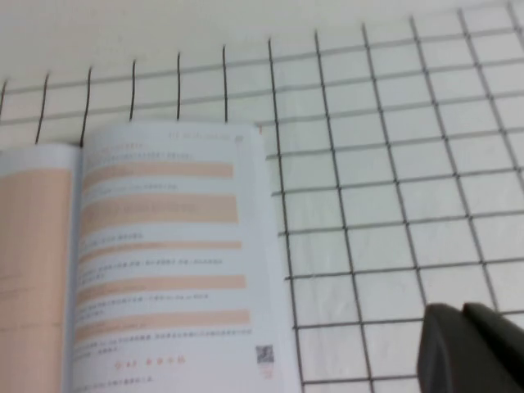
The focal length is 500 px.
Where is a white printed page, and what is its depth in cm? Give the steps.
Position in the image: (181, 313)
Edge pixels: (79, 257), (277, 257)
Span in the image = 277 - 79 = 198 px
True span: about 16.7 cm
Distance = focal length * true span / span in the image = 500 * 16.7 / 198 = 42.2 cm
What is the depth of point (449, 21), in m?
0.510
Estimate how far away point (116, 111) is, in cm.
50.2
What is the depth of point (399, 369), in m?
0.358
